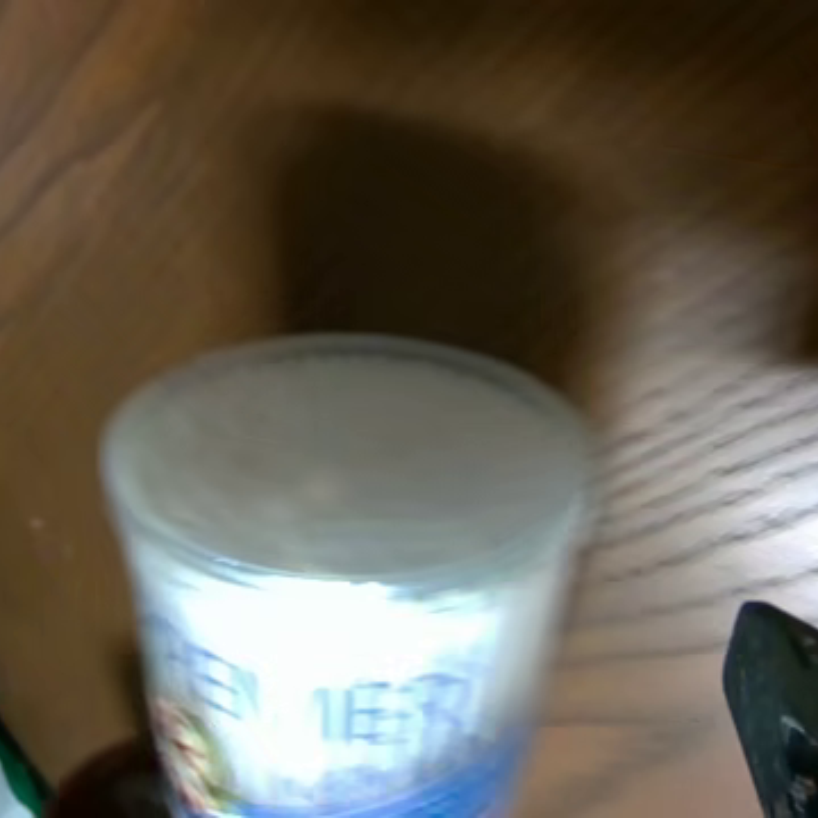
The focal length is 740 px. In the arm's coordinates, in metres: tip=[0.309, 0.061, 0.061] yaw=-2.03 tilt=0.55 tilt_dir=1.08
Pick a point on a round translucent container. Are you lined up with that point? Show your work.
Round translucent container: at (423, 541)
Spot straight below the gripper: (357, 657)
Error right in the picture ~ 0.004 m
Error up in the picture ~ 0.014 m
Picture right, in the arm's axes = (cos(yaw), sin(yaw)) = (cos(-2.03), sin(-2.03)) = (-0.443, -0.896)
Picture up, in the arm's axes = (-sin(yaw), cos(yaw)) = (0.896, -0.443)
Move = error right * picture right + error up * picture up = 0.004 * (-0.443, -0.896) + 0.014 * (0.896, -0.443) = (0.011, -0.010) m
New position = tip + move = (0.309, 0.061) + (0.011, -0.010) = (0.320, 0.051) m
Length of the move = sqrt(0.011**2 + (-0.010)**2) = 0.015 m
Lined up (within 0.02 m)? 0.015 < 0.02, so yes
